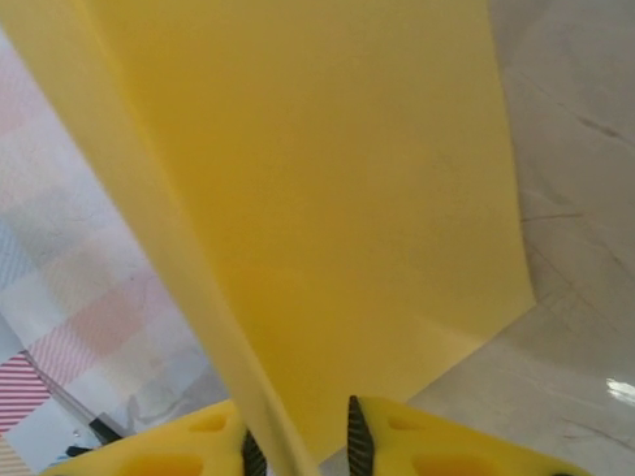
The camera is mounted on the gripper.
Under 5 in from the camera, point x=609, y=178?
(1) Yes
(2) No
1
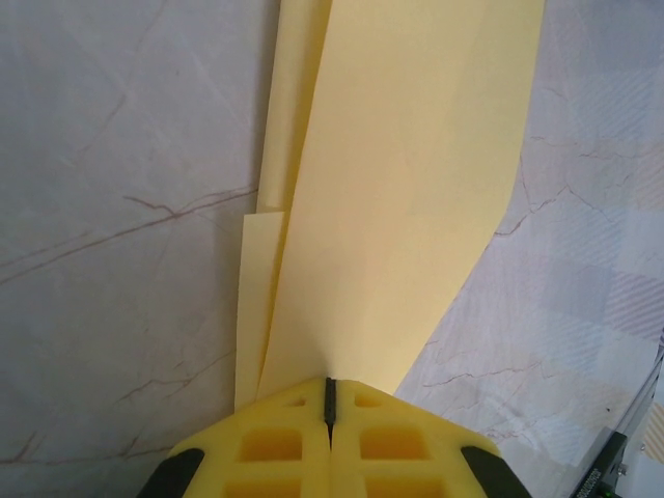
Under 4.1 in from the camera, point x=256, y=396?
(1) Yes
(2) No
1
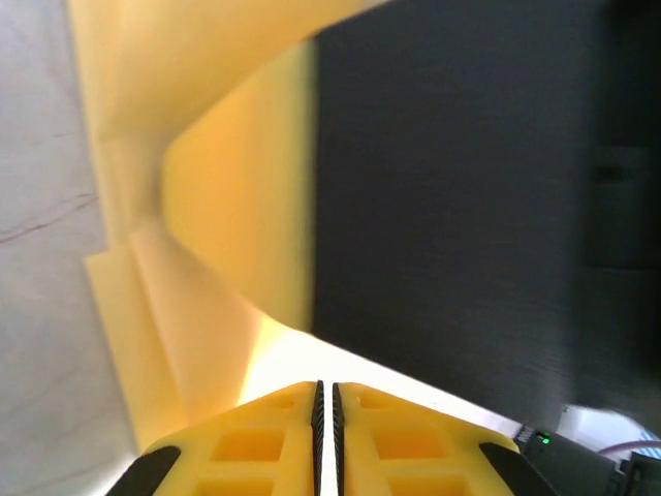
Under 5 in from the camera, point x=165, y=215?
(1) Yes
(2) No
1
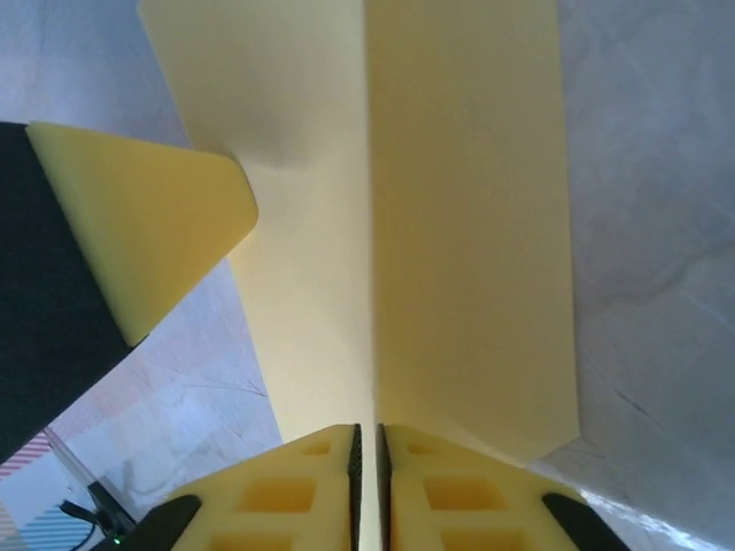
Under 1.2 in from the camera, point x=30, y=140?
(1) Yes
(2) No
2
